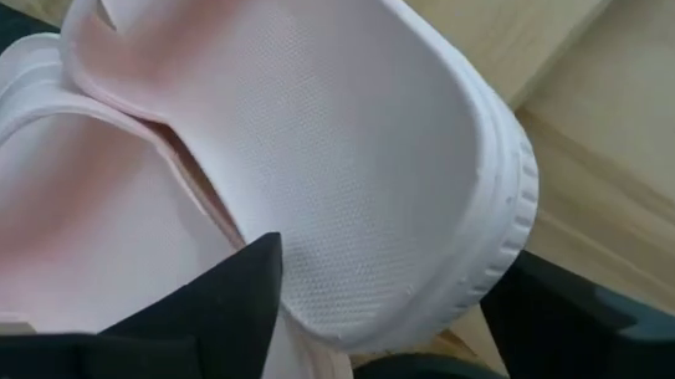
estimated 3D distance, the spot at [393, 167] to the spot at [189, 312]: 0.058 m.
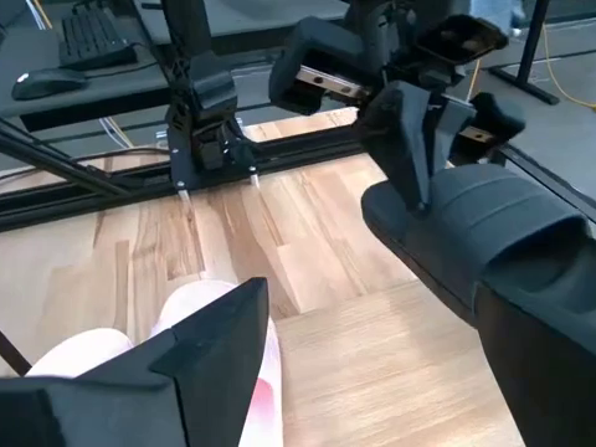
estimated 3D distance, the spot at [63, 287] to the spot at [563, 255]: 0.515 m.
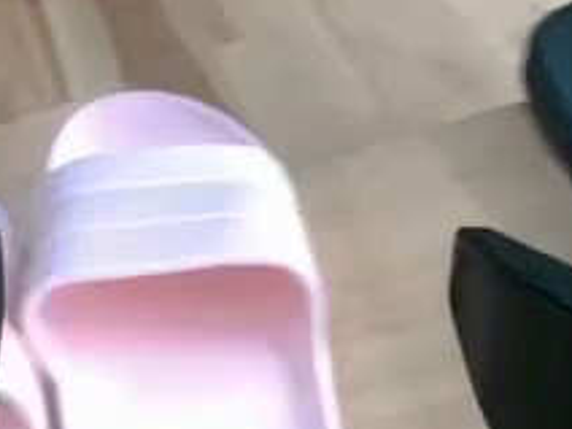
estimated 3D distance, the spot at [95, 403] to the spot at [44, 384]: 0.018 m.
